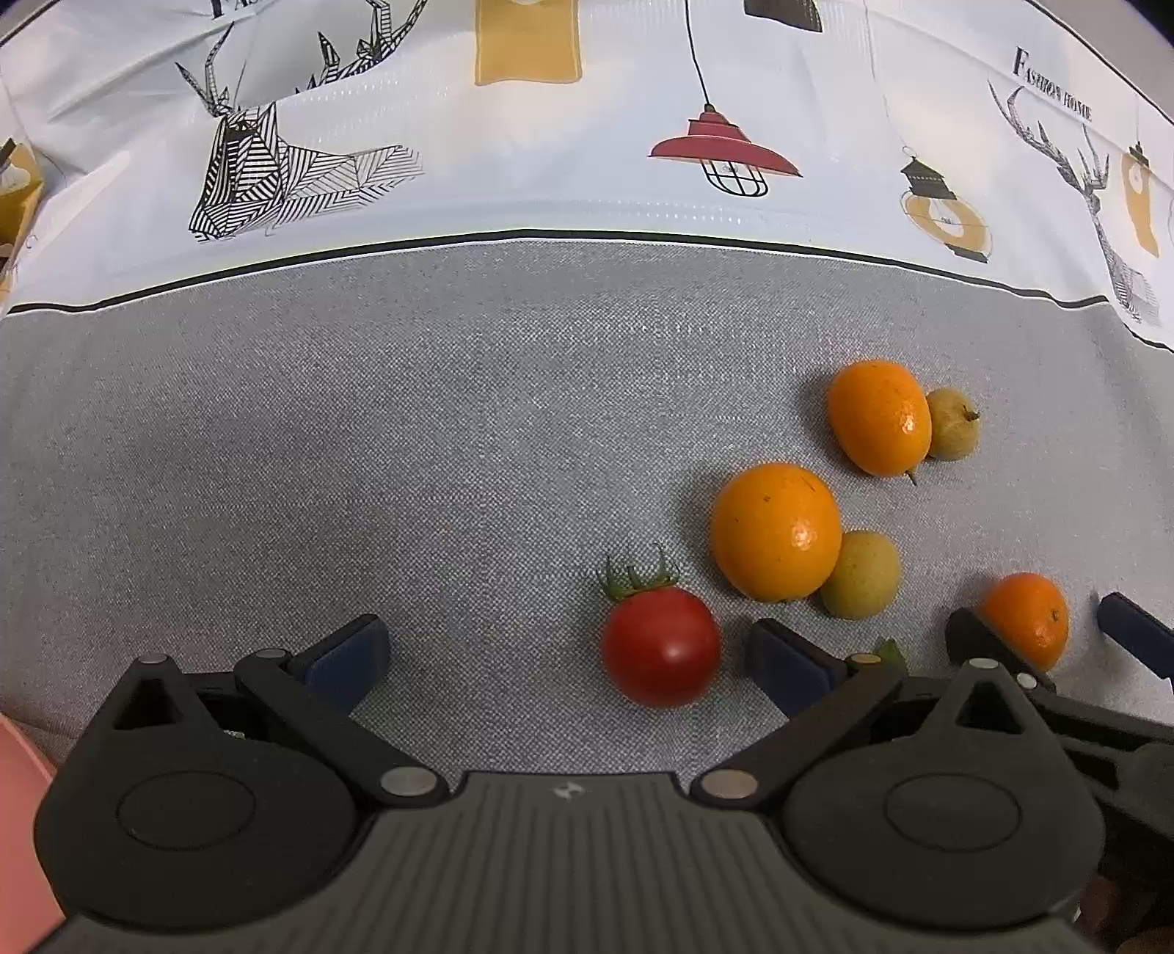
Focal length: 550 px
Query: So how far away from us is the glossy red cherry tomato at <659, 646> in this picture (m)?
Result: 0.128 m.
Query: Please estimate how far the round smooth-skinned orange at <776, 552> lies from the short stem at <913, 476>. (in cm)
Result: 7.3 cm.
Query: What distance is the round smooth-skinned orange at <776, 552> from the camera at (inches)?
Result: 5.3 in.
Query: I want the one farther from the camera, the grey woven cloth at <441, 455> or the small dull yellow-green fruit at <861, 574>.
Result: The grey woven cloth.
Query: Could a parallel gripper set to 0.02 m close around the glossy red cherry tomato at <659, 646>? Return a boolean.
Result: False
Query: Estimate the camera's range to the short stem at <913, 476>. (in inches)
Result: 6.4 in.
